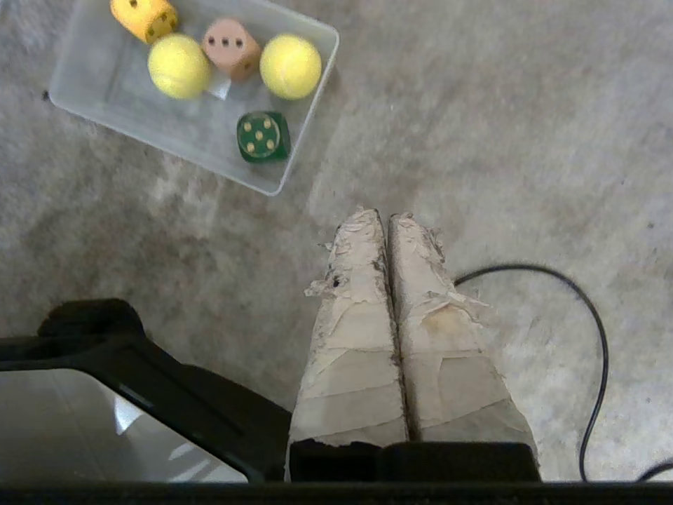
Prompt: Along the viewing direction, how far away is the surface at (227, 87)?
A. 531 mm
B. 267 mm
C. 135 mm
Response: A

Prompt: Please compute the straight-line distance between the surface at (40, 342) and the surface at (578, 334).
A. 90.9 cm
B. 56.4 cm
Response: B

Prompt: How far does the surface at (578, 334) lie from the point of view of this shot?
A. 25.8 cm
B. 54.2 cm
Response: B

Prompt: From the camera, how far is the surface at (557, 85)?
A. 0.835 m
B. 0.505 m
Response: B

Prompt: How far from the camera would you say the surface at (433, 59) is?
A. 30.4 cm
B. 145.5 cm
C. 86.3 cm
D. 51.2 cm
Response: D

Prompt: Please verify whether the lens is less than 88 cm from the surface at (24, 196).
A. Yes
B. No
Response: A

